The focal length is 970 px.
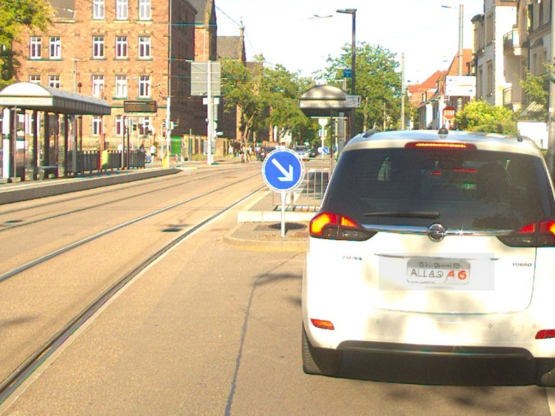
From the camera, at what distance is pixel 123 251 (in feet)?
47.7

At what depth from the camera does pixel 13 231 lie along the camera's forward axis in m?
17.8

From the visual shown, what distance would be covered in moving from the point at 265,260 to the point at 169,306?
12.3 ft

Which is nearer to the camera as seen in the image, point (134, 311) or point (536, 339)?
point (536, 339)

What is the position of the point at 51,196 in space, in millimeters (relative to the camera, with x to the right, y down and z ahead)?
(-6627, -344, 29613)

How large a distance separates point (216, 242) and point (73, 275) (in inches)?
148

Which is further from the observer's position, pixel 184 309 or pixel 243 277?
pixel 243 277

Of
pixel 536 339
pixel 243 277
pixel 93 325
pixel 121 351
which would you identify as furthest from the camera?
pixel 243 277

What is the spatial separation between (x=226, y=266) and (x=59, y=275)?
2043 mm

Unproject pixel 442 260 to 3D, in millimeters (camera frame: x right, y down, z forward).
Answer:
(995, 303, 5801)

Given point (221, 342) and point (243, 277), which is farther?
point (243, 277)

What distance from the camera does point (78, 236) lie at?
55.4 ft

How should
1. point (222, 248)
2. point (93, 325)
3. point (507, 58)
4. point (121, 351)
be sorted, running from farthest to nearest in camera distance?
point (507, 58), point (222, 248), point (93, 325), point (121, 351)

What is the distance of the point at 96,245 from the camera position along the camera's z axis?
15500mm

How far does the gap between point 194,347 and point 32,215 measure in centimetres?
1530

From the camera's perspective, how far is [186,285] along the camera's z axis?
1089 cm

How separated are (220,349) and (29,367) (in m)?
1.37

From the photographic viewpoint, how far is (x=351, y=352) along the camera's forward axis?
5835 mm

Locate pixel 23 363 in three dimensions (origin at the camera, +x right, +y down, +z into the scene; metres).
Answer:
(-1.78, 1.04, 7.20)

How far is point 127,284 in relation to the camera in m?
11.4

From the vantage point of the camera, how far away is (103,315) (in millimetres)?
9178

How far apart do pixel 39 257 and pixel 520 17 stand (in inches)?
2194

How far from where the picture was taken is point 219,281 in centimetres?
1127
